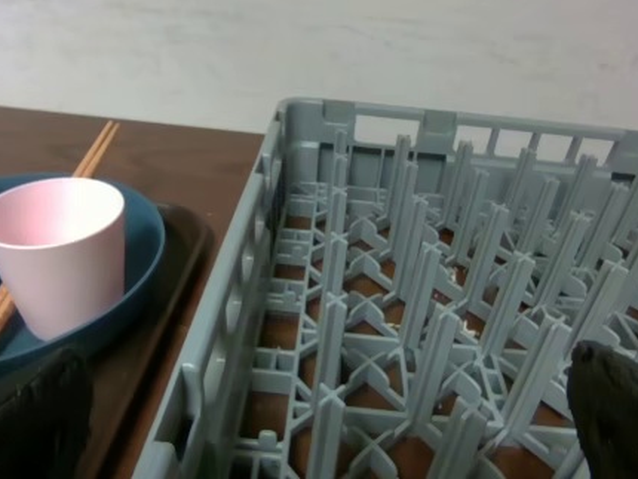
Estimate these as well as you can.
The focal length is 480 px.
**If you covered the right half of this photo with your hand, would most of the pink cup still be visible?**
yes

**Suppose the image is cut down the middle and the two halves trade places. Would the pink cup then sit in the left-hand half?**
no

